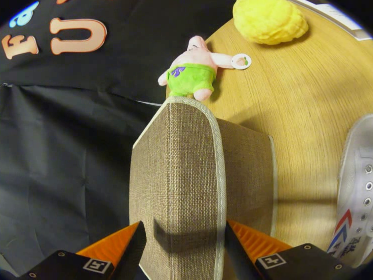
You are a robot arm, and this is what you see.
The camera is separated from the wooden worktop at <297, 97> by 21.7 cm.
The range from the camera to the pink plush toy at <195, 71> is 36.5 cm.
The real-world distance between the wooden worktop at <297, 97> and the storage box lid at <177, 199> is approximately 25.3 cm.
Seen from the camera, the point at <113, 76> lies at a depth of 85.4 cm.
Measured from the camera, the storage box lid at <177, 199> is 11.4 cm away.
The point at <179, 94> has a depth from the camera of 42.7 cm.
Straight-line distance, the point at <270, 244> to the pink plush toy at <195, 71>: 39.5 cm.
For the point at <72, 59> versus the point at <270, 244>, the deeper object is the point at <72, 59>.
